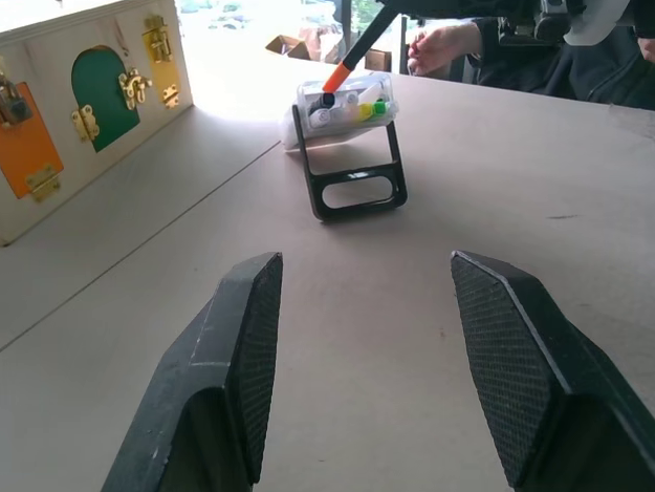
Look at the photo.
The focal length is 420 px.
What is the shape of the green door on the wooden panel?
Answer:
The green door has a rounded, arched top.
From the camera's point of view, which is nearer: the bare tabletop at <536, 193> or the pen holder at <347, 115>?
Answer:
pen holder
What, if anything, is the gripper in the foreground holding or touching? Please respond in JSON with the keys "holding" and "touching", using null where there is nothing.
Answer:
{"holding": null, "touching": null}
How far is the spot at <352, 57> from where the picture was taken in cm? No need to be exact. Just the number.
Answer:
27
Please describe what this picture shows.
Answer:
The picture shows two dark gripper fingers above a pale tabletop, with a clear container of markers in a black handled frame, a wooden panel with small coloured doors and metal latches on the left, and a person partly visible in the background.
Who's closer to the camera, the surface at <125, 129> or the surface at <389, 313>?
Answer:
surface at <389, 313>
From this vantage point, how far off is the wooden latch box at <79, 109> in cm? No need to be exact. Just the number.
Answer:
31
